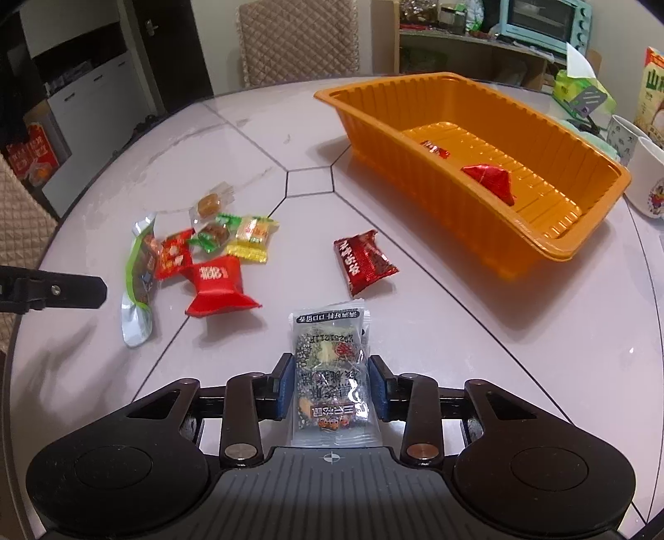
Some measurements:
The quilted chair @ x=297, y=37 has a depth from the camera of 84 cm.
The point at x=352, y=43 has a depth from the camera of 85 cm.
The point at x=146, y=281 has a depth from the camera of 21 cm.
